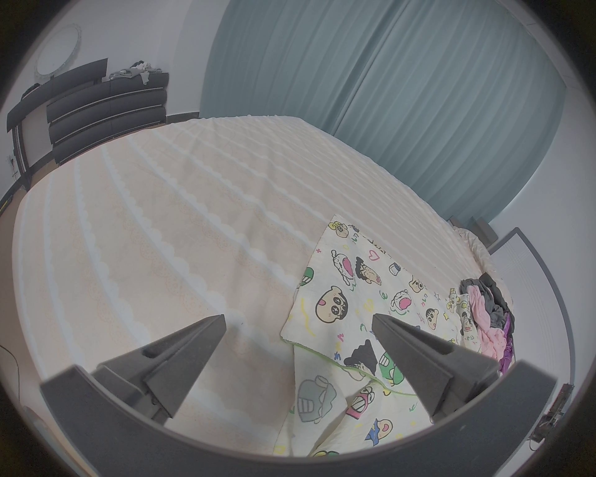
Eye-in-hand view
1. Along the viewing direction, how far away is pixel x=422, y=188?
1119 mm
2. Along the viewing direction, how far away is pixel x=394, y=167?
1133 mm
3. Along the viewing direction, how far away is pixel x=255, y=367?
121 mm
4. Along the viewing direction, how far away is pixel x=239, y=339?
133 mm
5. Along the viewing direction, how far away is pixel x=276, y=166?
369 mm
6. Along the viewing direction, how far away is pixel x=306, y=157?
489 mm
